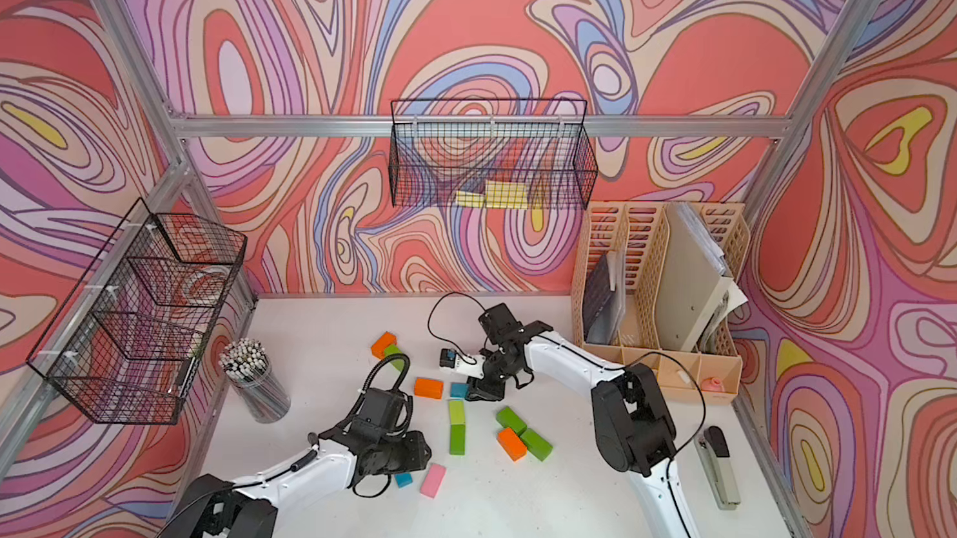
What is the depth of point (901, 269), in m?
0.706
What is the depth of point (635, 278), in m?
1.185
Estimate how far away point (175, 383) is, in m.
0.745
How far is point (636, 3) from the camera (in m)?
0.793
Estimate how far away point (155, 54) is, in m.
0.825
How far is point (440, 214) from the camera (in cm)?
109.7
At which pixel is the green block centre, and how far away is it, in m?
(456, 434), 0.973 m
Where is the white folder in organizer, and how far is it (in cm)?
(696, 290), 88.3 cm
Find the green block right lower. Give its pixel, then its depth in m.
(539, 447), 0.954 m
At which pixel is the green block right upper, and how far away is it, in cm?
(507, 417), 98.8 cm
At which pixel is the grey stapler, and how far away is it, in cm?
(712, 446), 91.3 cm
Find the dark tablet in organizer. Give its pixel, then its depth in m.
(603, 313), 1.055 m
